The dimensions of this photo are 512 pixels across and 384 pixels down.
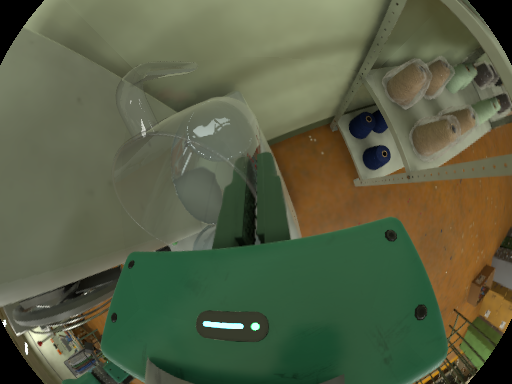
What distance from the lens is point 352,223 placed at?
103.1cm

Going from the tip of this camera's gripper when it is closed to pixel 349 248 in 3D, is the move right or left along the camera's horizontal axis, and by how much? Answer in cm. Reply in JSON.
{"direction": "right", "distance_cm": 2.5}

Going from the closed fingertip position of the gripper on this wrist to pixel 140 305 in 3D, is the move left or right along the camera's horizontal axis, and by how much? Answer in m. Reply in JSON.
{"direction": "left", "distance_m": 0.039}

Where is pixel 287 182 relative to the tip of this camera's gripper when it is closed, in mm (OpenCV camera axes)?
(207, -32, 978)

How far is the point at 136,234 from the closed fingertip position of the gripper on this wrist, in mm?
162

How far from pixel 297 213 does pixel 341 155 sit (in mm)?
496

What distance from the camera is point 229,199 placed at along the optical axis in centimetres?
9.0

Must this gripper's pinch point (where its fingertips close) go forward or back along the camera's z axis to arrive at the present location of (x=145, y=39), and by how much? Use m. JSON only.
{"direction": "forward", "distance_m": 0.032}

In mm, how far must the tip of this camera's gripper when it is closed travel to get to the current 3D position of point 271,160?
36

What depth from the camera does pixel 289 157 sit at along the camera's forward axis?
3.664 feet

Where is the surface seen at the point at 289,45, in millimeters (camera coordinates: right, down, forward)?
(85, -370, 319)

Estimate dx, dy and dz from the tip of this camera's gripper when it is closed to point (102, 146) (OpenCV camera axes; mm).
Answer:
(-185, -24, 0)

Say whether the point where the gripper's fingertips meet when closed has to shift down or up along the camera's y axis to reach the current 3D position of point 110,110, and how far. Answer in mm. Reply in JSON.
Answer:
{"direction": "up", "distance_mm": 84}

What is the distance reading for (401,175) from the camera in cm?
48.4

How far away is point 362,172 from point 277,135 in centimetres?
56.0

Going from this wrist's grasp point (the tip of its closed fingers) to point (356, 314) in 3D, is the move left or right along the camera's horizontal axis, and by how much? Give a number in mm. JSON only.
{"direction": "right", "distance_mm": 22}

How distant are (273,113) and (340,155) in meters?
0.615

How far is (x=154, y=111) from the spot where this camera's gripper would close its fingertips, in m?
0.268

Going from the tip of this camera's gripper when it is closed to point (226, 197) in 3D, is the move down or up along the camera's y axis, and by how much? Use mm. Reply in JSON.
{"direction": "down", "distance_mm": 33}

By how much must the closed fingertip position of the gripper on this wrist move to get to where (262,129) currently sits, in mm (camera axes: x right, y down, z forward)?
(32, -284, 685)
